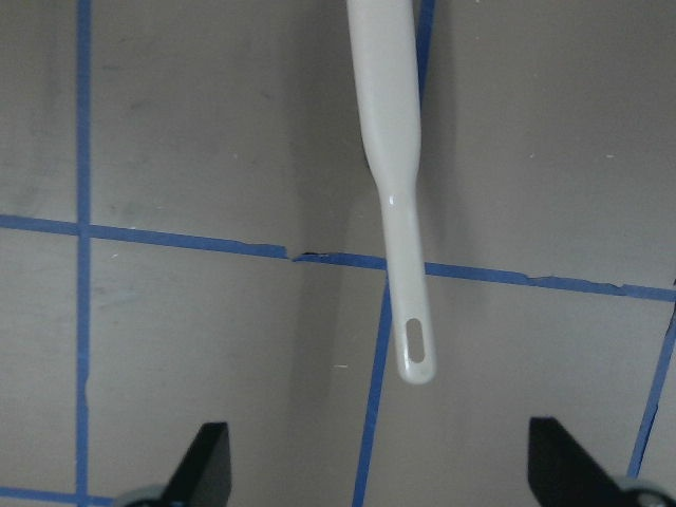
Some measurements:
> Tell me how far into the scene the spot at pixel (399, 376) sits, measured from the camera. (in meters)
0.407 m
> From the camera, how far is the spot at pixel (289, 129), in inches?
14.2 in
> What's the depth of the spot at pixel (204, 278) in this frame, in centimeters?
38.2 cm
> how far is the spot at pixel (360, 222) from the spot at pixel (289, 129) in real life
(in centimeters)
8.7 cm
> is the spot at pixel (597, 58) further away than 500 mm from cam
nope
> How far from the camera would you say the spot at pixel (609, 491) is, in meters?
0.109 m
